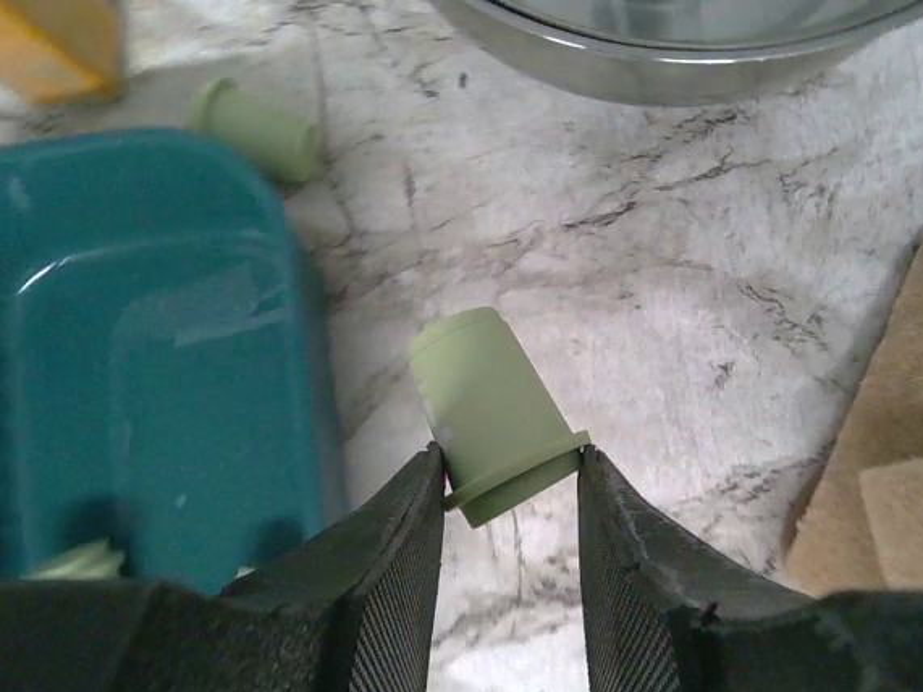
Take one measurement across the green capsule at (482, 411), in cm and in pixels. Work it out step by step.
Real size ≈ 4.5 cm
Opposite edges: (433, 326), (532, 496)
Size in pixels = sqrt((532 - 433)^2 + (496 - 326)^2) = 197 px
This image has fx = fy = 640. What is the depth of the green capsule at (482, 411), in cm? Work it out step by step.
Distance = focal length * real size / size in pixels = 640 * 4.5 / 197 = 14.6 cm
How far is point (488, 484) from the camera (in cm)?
12.6
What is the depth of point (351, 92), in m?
0.269
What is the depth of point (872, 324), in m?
0.251
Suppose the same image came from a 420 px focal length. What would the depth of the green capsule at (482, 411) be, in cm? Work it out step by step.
Distance = focal length * real size / size in pixels = 420 * 4.5 / 197 = 9.6 cm
